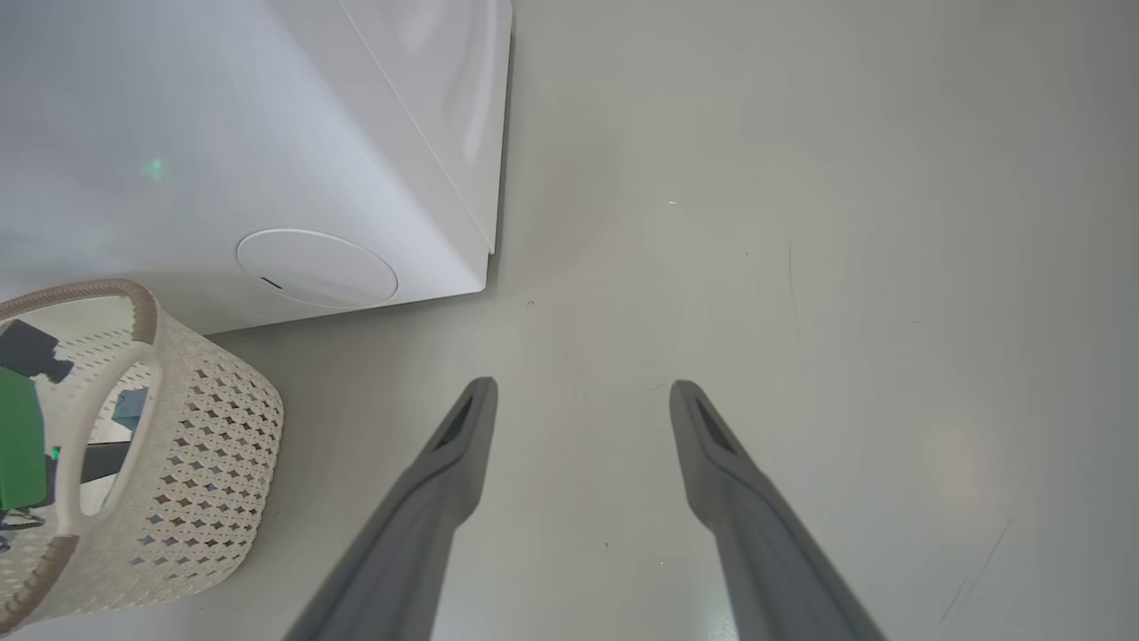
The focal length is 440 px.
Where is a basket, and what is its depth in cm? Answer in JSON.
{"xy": [144, 553], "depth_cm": 24.2}
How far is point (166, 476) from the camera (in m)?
0.255
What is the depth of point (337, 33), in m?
0.191
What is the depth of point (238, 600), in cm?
30.5
